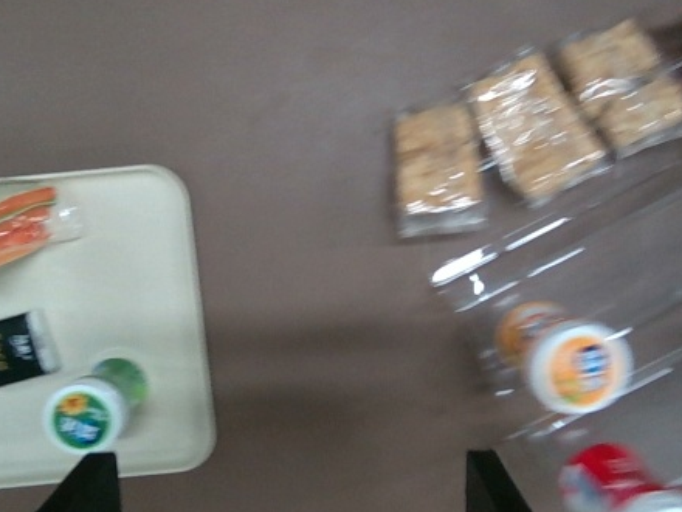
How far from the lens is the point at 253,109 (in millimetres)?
499

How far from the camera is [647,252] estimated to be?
20.52 inches

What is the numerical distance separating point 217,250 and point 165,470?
0.200 m

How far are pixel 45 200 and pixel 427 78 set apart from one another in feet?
1.090

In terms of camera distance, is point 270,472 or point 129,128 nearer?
point 129,128

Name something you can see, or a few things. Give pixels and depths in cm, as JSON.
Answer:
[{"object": "gum", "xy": [84, 411], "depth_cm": 43.2}]

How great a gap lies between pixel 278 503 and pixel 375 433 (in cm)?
10.8

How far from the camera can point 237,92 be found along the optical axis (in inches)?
19.56

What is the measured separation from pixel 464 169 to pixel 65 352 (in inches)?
14.51

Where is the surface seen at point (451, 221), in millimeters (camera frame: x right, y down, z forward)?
(87, -28, 472)

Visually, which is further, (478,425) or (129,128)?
(478,425)

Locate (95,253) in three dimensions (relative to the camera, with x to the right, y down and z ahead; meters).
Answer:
(-0.209, -0.002, 0.504)

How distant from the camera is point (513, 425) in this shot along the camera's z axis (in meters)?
0.532

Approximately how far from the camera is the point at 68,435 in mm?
434

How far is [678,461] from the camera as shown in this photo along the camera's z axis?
1.777 feet

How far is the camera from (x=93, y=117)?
1.621ft

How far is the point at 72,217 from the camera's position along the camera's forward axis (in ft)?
1.638
